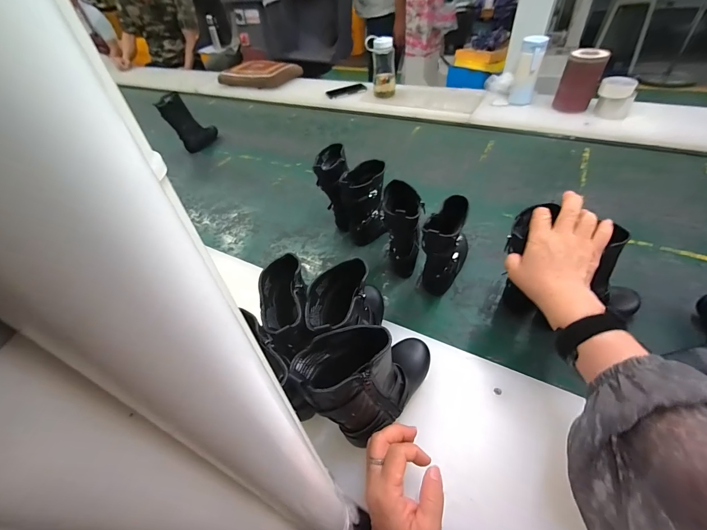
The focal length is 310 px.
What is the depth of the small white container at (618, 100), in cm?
94.9
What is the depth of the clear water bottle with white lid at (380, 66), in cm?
118.7
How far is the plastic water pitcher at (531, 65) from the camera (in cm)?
102.5
